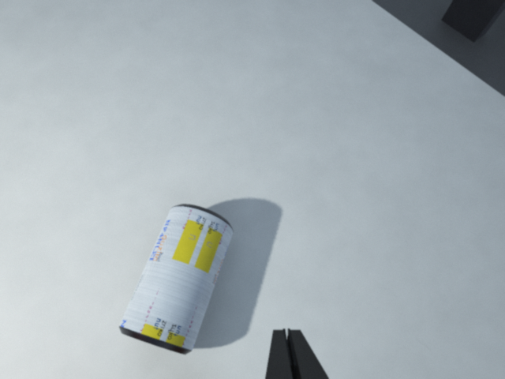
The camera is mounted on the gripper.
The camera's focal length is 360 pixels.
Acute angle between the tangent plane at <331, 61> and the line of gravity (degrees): 90°
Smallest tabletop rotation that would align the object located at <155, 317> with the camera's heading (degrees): 12°
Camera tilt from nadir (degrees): 26°
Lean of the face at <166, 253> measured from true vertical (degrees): 67°
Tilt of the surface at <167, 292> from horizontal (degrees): 4°
